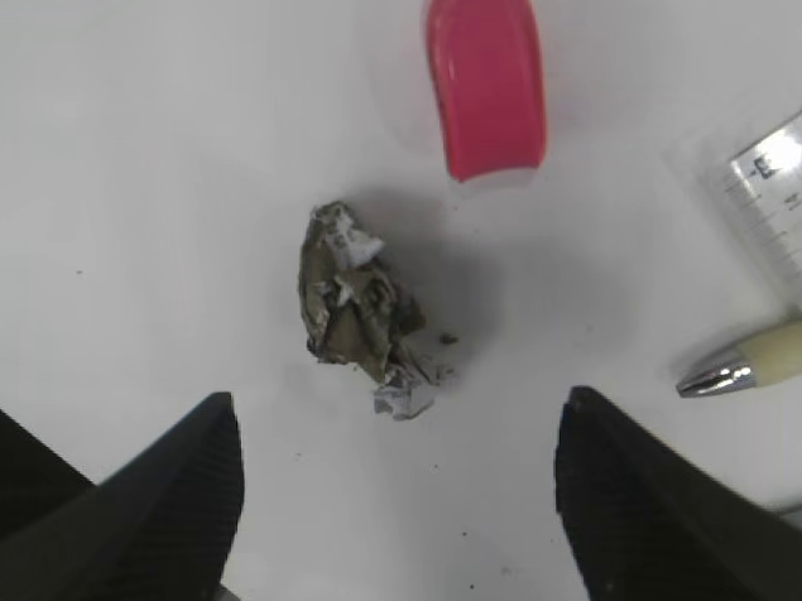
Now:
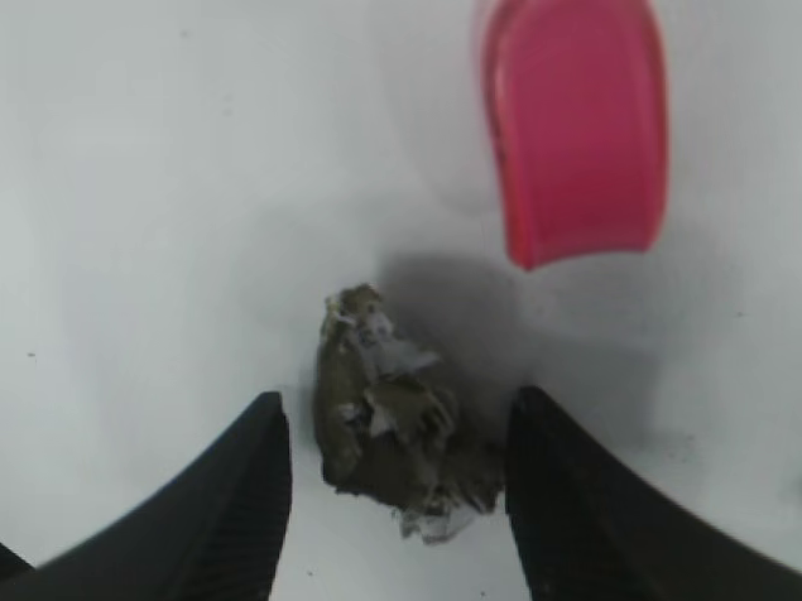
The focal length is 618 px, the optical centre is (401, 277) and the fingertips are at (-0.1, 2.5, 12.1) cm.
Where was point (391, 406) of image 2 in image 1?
[351, 281]
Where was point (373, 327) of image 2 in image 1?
[341, 228]
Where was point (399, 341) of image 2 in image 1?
[356, 231]
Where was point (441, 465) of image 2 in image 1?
[390, 329]
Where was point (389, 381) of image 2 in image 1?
[353, 270]
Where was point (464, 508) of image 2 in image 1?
[422, 384]
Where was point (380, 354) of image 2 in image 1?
[348, 252]
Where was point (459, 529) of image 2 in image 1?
[422, 409]
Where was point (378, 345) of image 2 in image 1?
[347, 246]
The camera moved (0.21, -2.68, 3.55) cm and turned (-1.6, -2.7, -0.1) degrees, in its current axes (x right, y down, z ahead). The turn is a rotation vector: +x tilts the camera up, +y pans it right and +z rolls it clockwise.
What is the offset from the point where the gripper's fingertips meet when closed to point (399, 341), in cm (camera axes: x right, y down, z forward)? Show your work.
In image 1: (356, 231)
Lens distortion: small
Without the rotation = (356, 231) rotated by (1.6, 2.7, 0.1) degrees = (385, 214)
Disparity in y = 214 - 341 = -127 px
Pixels from centre = 214 - 277 = -63 px
Depth = (focal length * move down - pixels from centre * move ahead) / disparity = (618 * (-2.68) - (-63) * 3.55) / (-127) = (-1656.24 - (-223.65)) / (-127) = -1432.59 / (-127) = 11.3 cm
Right of the camera = (x - centre x) * depth / focal length = (399 - 401) * 11.3 / 618 = 0.0 cm
Down from the camera = (y - centre y) * depth / focal length = (341 - 277) * 11.3 / 618 = 1.2 cm
Offset = (right, down, depth) - fingertips = (0.0, 1.2, 11.3) - (-0.1, 2.5, 12.1) = (0.1, -1.3, -0.8) cm
Between the fingers? maybe
